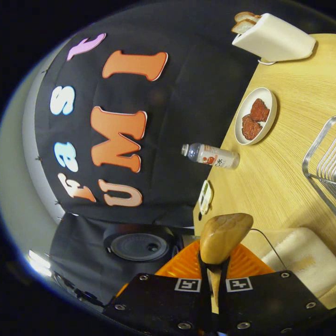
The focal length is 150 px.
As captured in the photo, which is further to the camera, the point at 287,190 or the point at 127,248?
the point at 127,248

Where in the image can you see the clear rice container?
(304, 266)

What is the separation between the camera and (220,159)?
0.438 metres

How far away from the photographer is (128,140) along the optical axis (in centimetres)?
72.9

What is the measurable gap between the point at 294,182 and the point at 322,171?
0.069 m

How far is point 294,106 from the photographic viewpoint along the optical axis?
0.691 feet

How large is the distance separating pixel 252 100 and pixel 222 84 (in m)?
0.197

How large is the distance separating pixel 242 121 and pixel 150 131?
1.359 feet

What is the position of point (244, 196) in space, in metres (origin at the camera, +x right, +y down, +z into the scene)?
(0.214, 0.094, 0.383)

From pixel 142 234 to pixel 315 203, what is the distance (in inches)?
16.86

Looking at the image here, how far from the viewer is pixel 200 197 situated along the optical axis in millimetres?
813

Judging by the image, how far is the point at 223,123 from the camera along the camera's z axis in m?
0.617

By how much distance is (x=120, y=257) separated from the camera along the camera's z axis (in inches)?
16.98

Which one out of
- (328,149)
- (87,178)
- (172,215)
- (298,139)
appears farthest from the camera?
(172,215)

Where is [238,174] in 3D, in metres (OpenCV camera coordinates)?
(0.228, 0.023, 0.446)

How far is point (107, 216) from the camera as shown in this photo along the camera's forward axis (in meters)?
1.143

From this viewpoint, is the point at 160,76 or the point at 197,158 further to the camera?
the point at 160,76

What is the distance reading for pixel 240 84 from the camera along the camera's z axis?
48.5 cm
